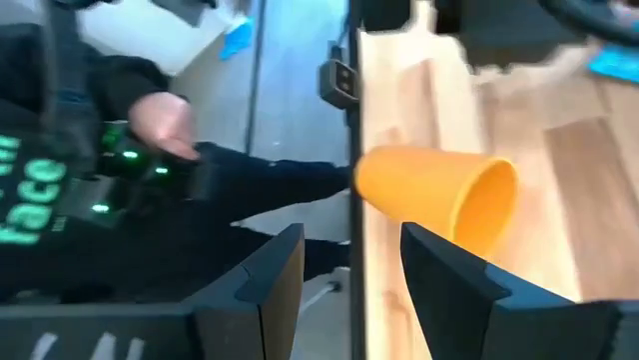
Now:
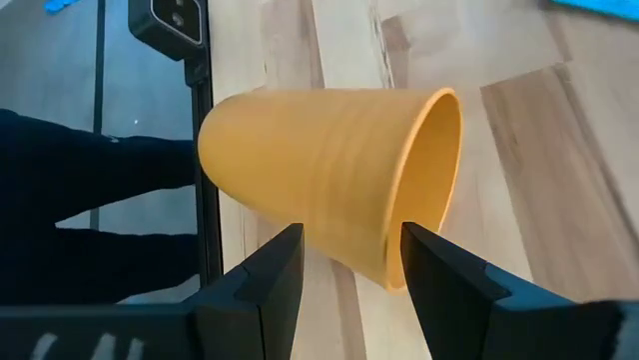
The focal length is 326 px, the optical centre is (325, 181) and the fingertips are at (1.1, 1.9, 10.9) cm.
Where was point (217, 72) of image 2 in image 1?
[363, 116]
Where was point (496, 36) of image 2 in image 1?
[558, 96]
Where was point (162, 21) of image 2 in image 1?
[338, 89]
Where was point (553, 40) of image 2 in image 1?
[598, 99]
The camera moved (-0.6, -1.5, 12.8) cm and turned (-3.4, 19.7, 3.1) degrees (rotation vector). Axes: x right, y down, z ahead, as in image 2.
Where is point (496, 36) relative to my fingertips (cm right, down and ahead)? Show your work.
Match in image 1: (558, 96)
Lens distortion: small
Without the rotation = (558, 96) rotated by (3.4, -19.7, -3.1) degrees = (415, 82)
Disparity in x = 415 - 496 = -81 px
Pixels from centre = 415 - 325 = 90 px
Depth = (focal length * move right - pixels from centre * move ahead) / disparity = (326 * (-0.6) - 90 * 12.8) / (-81) = (-195.6 - 1152) / (-81) = -1347.6 / (-81) = 16.6 cm
Right of the camera ≈ 8.8 cm
Down from the camera ≈ -7.5 cm
Offset = (right, down, depth) - fingertips = (8.8, -7.5, 16.6) - (1.1, 1.9, 10.9) = (7.7, -9.4, 5.7) cm
Between the fingers? no
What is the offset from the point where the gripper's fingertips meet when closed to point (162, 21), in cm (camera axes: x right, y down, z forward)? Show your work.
Match in image 1: (338, 89)
Lens distortion: small
Without the rotation = (338, 89) rotated by (3.4, -19.7, -3.1) degrees = (216, 65)
Disparity in x = 216 - 162 = 54 px
Pixels from centre = 216 - 325 = -109 px
Depth = (focal length * move right - pixels from centre * move ahead) / disparity = (326 * (-0.6) - (-109) * 12.8) / 54 = (-195.6 - (-1395.2)) / 54 = 1199.6 / 54 = 22.2 cm
Right of the camera ≈ -11.3 cm
Down from the camera ≈ -11.0 cm
Offset = (right, down, depth) - fingertips = (-11.3, -11.0, 22.2) - (1.1, 1.9, 10.9) = (-12.4, -12.9, 11.3) cm
Between the fingers? no
